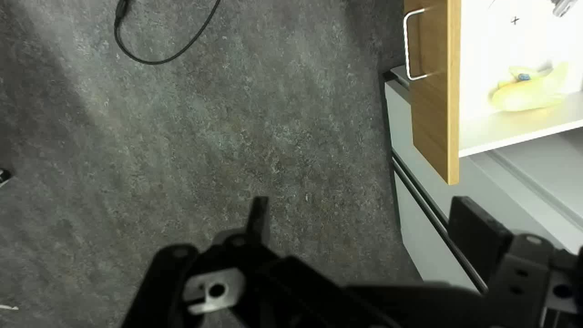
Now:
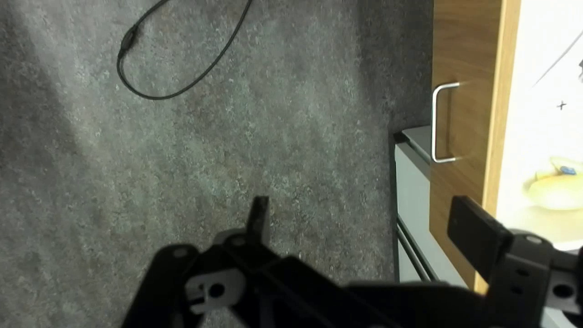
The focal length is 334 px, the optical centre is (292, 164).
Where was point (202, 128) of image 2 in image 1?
[202, 87]
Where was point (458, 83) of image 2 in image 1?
[423, 9]
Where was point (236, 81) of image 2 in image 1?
[229, 38]
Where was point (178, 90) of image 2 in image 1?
[175, 53]
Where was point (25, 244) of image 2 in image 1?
[56, 213]
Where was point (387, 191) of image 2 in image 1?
[381, 128]
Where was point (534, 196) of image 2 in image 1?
[497, 103]
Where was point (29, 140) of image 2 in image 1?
[43, 115]
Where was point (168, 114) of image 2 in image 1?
[169, 77]
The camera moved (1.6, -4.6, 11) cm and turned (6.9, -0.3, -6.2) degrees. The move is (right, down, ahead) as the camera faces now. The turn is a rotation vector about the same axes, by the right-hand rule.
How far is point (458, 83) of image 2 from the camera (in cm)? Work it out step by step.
Match in image 1: (423, 9)
Lens distortion: small
Corrected for the turn = (423, 9) rotated by (-6.9, 0.3, 6.2) degrees = (432, 69)
Parallax in x = 432 − 458 = -26 px
Pixels from centre = 432 − 292 = 140 px
Depth = (focal length × move right − pixels from centre × move ahead) ÷ parallax = (334 × 1.6 − 140 × 11) ÷ (-26) = (534.4 − 1540) ÷ (-26) = -1005.6 ÷ (-26) = 38.7 cm
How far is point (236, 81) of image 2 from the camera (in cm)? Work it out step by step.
Match in image 1: (229, 38)
Lens distortion: small
Corrected for the turn = (229, 38) rotated by (-6.9, 0.3, 6.2) degrees = (244, 77)
Parallax in x = 244 − 236 = 8 px, too small to triangulate
Depth by eye ≈ 121.4 cm
